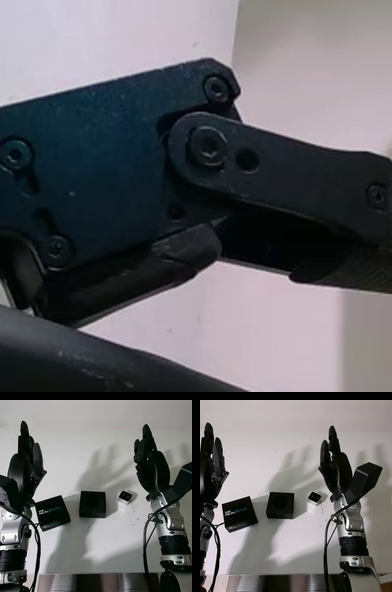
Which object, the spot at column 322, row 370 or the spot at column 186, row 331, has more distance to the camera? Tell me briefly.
It would be the spot at column 322, row 370.
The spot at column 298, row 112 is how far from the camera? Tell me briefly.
It's 1.22 metres away.
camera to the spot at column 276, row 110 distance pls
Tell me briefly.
1.24 metres or so.
